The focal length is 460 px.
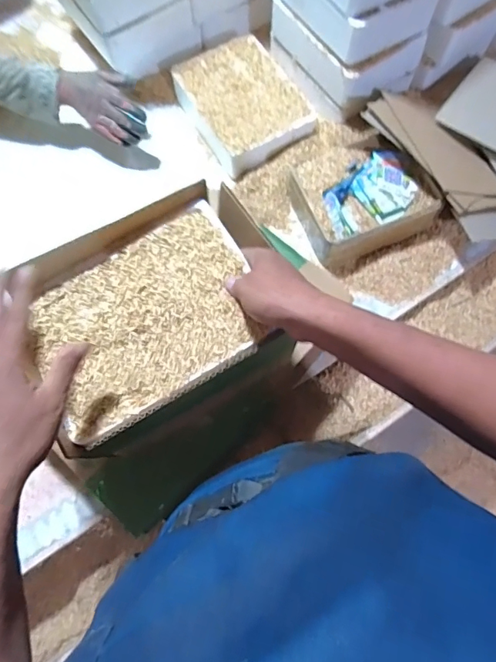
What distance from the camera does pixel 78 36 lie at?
0.99m

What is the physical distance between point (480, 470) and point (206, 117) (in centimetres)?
124.1

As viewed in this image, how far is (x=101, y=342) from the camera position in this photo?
0.47 metres

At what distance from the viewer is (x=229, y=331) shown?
461 mm

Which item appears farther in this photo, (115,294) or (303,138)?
(303,138)

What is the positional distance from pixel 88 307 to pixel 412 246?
573 mm

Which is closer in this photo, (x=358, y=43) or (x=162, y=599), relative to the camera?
(x=162, y=599)

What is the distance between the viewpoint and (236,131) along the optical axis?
829mm

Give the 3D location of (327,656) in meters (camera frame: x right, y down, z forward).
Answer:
(0.030, 0.124, 0.172)

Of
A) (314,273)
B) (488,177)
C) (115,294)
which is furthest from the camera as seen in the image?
(488,177)

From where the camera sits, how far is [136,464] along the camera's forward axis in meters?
0.57

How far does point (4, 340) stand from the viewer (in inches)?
14.96

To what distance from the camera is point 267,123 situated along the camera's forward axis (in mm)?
834

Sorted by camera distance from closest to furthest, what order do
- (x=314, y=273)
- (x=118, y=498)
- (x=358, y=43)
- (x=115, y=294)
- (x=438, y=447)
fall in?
(x=115, y=294) < (x=118, y=498) < (x=314, y=273) < (x=358, y=43) < (x=438, y=447)

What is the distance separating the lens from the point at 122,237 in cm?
51.1

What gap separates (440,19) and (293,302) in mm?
715

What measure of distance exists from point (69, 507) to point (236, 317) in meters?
0.44

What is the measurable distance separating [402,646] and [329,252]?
0.66 metres

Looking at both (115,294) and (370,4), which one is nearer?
(115,294)

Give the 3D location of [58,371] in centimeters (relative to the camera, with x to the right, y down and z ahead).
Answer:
(-15.8, 3.4, 38.5)

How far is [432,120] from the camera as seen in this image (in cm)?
85.0

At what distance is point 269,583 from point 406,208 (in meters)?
0.70

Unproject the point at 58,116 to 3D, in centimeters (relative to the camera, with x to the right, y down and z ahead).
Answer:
(-35.2, -39.6, 86.1)
